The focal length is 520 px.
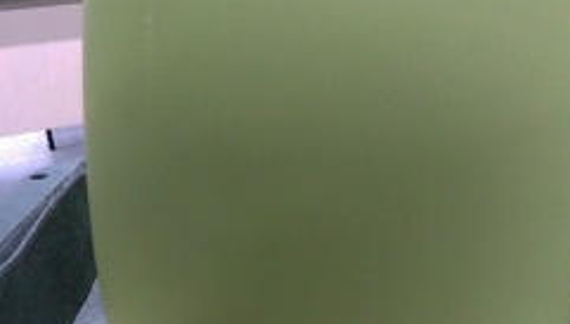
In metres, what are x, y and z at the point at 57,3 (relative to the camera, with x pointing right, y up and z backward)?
(-0.545, 0.380, -1.187)

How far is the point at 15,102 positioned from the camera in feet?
4.12

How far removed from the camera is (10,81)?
1224 mm

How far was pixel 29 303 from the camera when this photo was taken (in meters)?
0.07

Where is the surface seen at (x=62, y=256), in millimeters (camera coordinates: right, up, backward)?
(-36, -15, -82)

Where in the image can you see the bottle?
(358, 147)

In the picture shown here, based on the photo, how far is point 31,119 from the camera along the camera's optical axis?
1.29 meters

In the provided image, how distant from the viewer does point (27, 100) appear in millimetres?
1263

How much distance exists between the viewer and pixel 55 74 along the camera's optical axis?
1.26m

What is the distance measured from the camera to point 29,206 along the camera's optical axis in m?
0.08

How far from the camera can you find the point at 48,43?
1.22 metres
